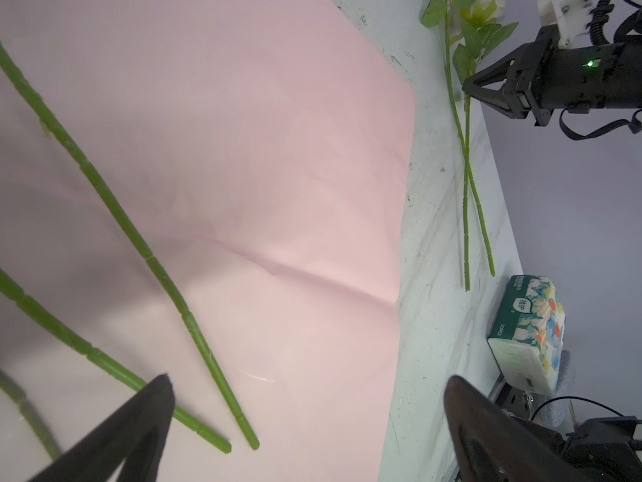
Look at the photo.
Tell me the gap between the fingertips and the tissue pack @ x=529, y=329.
About 414 mm.
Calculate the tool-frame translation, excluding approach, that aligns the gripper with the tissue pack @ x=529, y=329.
Right: 303 mm, then down: 185 mm.
